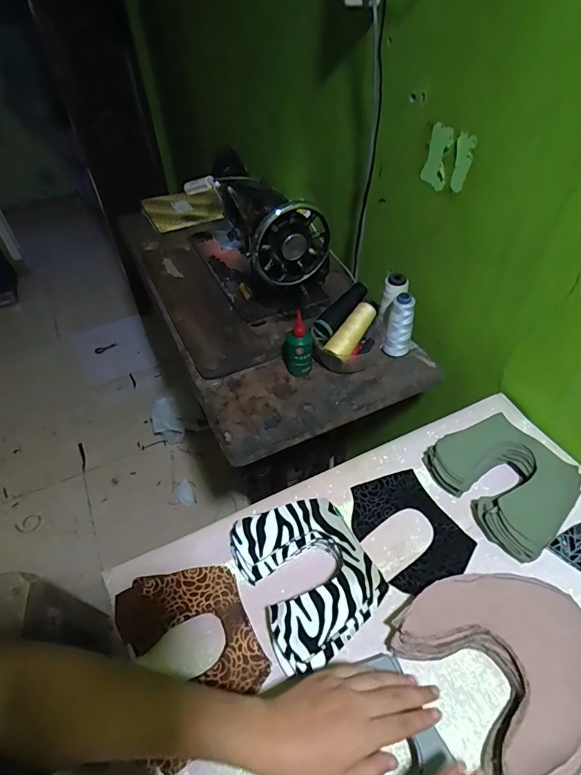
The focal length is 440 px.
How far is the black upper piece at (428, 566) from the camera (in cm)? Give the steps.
Edge pixels: (372, 480), (443, 577)
Real span ≈ 15.2 cm
Apparent span = √((443 − 372)² + (577 − 480)²) = 120 px
Depth = focal length × real span / apparent span = 440 × 15.2 / 120 = 55.7 cm
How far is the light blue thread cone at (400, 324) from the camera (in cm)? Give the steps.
Edge pixels: (404, 292), (394, 357)
Real span ≈ 11.1 cm
Apparent span = √((404 − 394)² + (357 − 292)²) = 66 px
Depth = focal length × real span / apparent span = 440 × 11.1 / 66 = 74.0 cm
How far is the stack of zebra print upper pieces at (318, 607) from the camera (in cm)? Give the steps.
Edge pixels: (247, 516), (325, 665)
Real span ≈ 19.3 cm
Apparent span = √((325 − 247)² + (665 − 516)²) = 168 px
Depth = focal length × real span / apparent span = 440 × 19.3 / 168 = 50.5 cm
